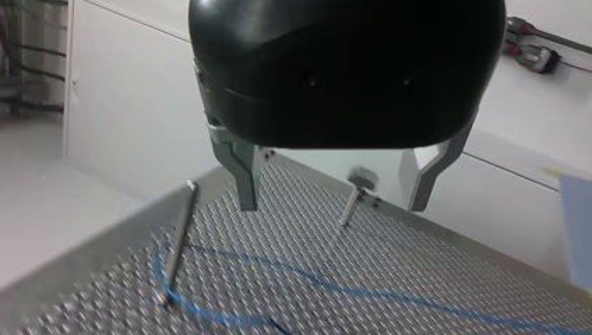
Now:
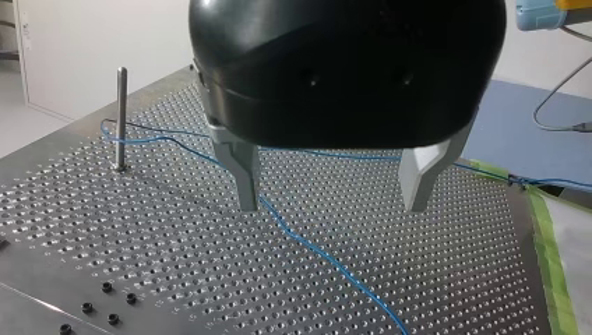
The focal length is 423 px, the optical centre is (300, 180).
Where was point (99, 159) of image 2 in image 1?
[140, 285]
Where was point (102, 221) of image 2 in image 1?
out of view
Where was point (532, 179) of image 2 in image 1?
out of view
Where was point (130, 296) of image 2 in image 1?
out of view
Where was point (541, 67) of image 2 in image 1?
out of view
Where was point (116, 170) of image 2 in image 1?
[161, 306]
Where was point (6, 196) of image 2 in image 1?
out of view
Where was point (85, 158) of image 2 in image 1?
[123, 284]
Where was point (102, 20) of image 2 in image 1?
[155, 83]
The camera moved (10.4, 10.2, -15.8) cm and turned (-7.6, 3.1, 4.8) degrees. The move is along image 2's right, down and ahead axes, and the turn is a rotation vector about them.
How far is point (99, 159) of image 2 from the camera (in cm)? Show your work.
In image 1: (140, 285)
Lens distortion: small
With the camera's turn undone = (140, 285) rotated by (7.6, -3.1, -4.8) degrees = (125, 242)
Parallax in y = 242 - 159 = 83 px
Pixels from centre = 242 - 180 = 62 px
Depth = (focal length · move down - pixels from centre · move ahead) / parallax = (423 · 10.2 - 62 · (-15.8)) / 83 = (4314.6 - (-979.6)) / 83 = 5294.2 / 83 = 63.8 cm
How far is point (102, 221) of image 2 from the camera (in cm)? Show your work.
In image 1: out of view, so can't triangulate
Depth ≈ 53.8 cm
